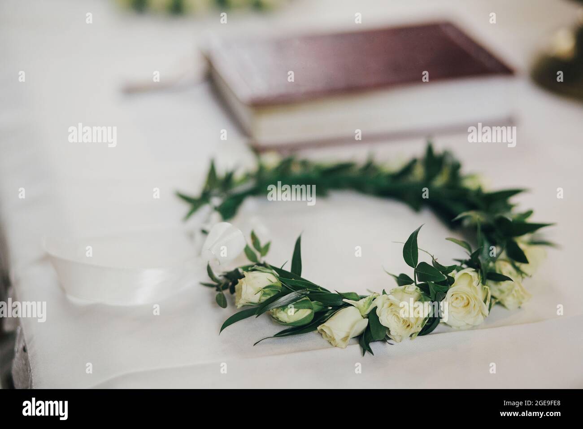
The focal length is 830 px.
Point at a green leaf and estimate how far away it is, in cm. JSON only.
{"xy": [302, 328], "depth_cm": 45.3}
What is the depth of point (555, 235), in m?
0.562
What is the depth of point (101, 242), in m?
0.542
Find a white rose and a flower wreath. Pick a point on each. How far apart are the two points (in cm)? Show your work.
White rose: at (467, 300), depth ≈ 44.9 cm
Flower wreath: at (414, 291), depth ≈ 44.7 cm
Difference in the image plane ≈ 2.9 cm
Depth difference = 44.9 − 44.7 = 0.2 cm
Total distance = √(difference in the image plane² + depth difference²) = √(2.9² + 0.2²) = 2.9 cm
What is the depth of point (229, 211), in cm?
56.2
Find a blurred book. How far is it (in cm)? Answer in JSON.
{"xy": [358, 85], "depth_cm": 66.1}
